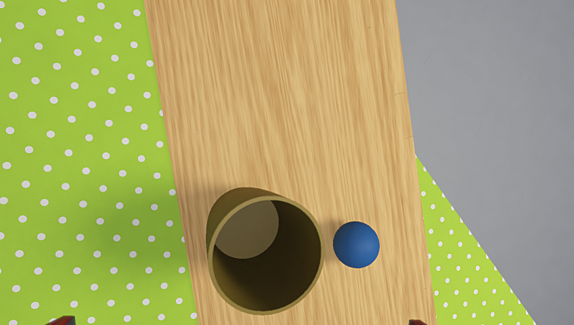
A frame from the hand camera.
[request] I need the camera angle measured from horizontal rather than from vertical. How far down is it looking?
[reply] 74°
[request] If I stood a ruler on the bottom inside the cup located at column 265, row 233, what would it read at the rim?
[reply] 9 centimetres
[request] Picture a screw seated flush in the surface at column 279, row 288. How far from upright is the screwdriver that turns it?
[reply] 90°
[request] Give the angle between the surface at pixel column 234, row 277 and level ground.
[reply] 89°
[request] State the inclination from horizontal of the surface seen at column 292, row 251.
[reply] 89°
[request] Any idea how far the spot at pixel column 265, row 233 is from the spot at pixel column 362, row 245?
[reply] 8 centimetres
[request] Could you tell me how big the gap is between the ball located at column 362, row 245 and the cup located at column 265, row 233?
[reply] 4 centimetres
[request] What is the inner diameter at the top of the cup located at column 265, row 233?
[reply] 6 centimetres
